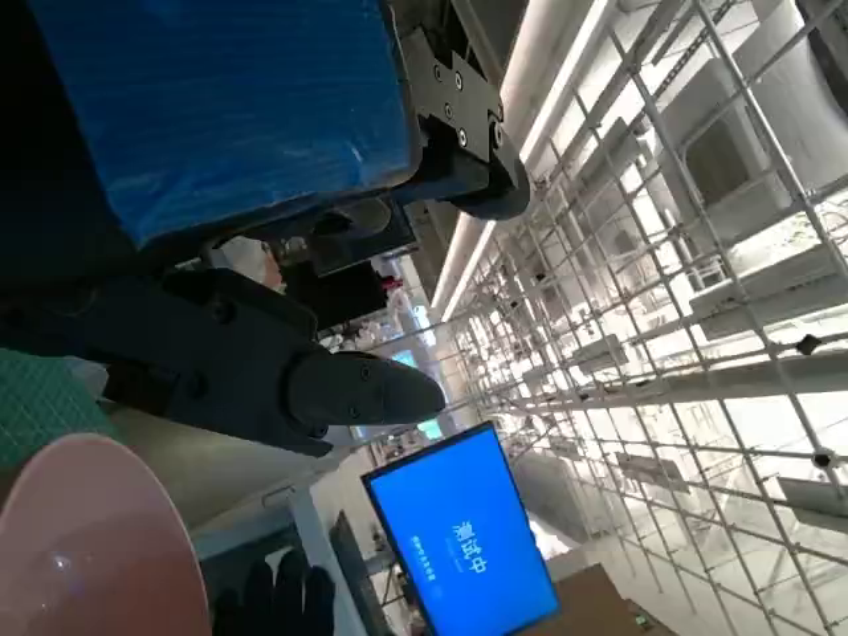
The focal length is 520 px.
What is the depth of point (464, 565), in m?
1.180
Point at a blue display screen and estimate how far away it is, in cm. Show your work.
Position in the image: (464, 558)
Endpoints: (403, 569), (526, 515)
Size in the image = √((526 - 403)² + (569 - 515)²) = 134 px
Real size ≈ 30.9 cm
Depth = focal length × real size / size in the image = 520 × 30.9 / 134 = 119.9 cm
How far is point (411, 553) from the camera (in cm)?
115.0
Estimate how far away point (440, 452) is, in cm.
118.0
